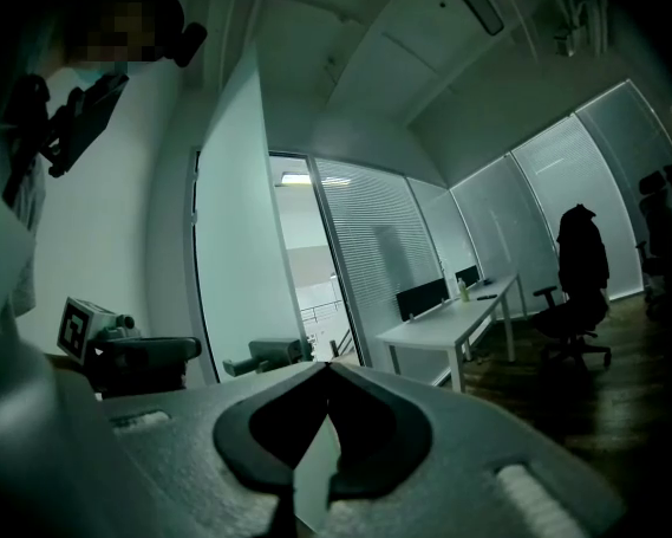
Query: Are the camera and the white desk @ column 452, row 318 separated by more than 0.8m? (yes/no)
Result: Yes
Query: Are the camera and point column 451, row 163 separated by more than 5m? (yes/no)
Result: No
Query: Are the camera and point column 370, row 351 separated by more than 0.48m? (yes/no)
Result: Yes
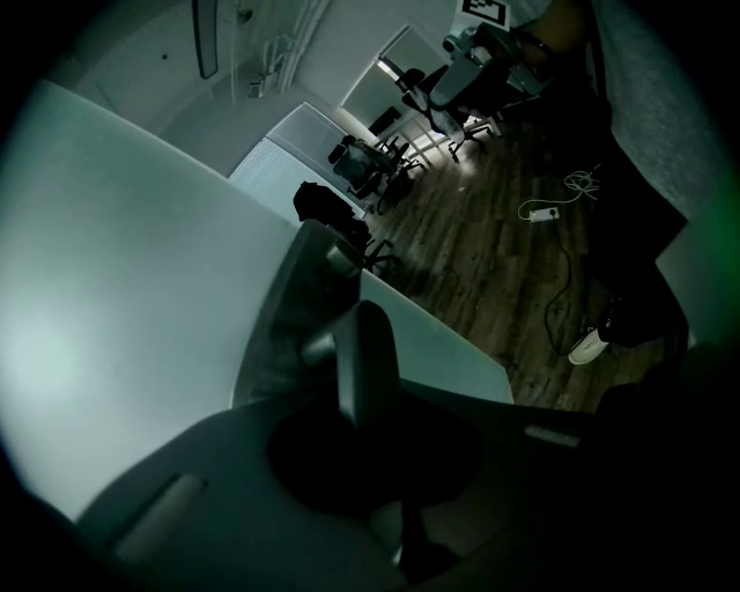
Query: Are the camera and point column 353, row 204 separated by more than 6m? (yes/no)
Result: No
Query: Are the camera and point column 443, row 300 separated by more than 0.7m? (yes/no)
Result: Yes
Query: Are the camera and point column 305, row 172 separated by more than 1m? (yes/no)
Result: Yes
